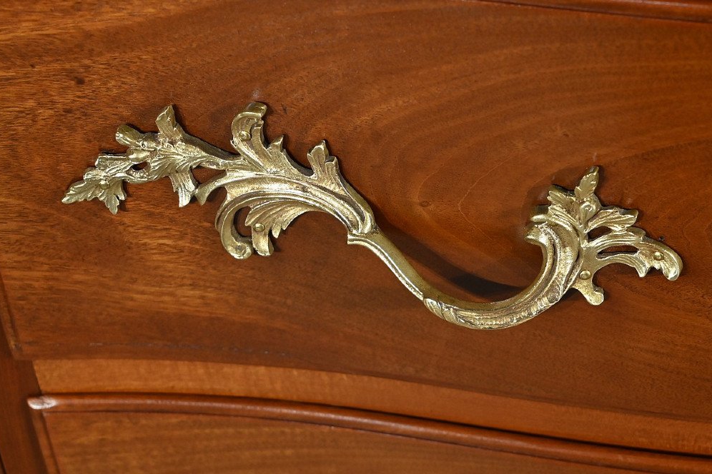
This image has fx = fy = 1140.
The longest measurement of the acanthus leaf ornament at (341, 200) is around 6.5 inches.
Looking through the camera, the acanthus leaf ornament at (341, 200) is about 12.6 inches away.
